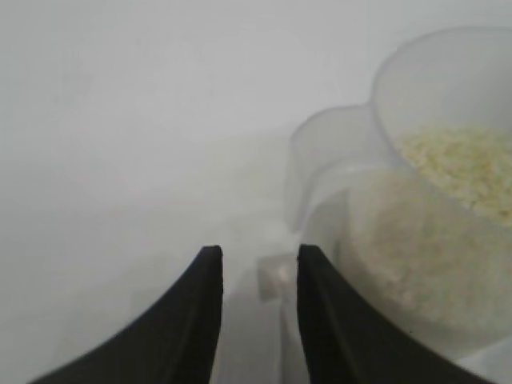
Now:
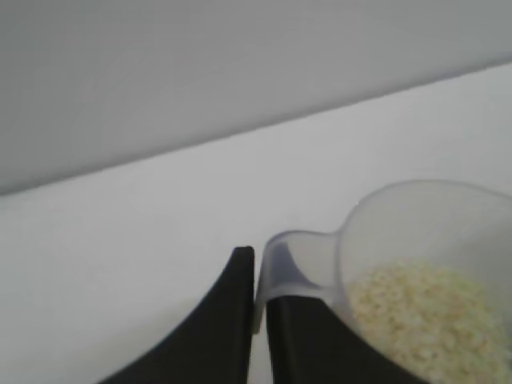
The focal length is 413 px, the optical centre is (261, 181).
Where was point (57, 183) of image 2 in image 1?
out of view
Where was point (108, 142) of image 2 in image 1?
out of view
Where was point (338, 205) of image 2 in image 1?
[415, 18]
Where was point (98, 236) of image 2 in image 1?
[145, 13]
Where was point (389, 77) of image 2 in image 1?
out of view
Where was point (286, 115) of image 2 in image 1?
out of view
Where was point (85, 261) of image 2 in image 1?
[131, 32]
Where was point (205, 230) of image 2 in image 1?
[261, 23]
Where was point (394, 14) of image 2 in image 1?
out of view
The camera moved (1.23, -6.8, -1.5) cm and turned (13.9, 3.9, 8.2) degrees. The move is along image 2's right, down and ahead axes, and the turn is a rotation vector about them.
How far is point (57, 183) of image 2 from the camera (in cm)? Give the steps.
Same point in image 1: out of view, so can't triangulate
Depth ≈ 34.8 cm
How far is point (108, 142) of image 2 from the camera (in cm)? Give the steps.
Same point in image 1: out of view, so can't triangulate
Depth ≈ 35.9 cm
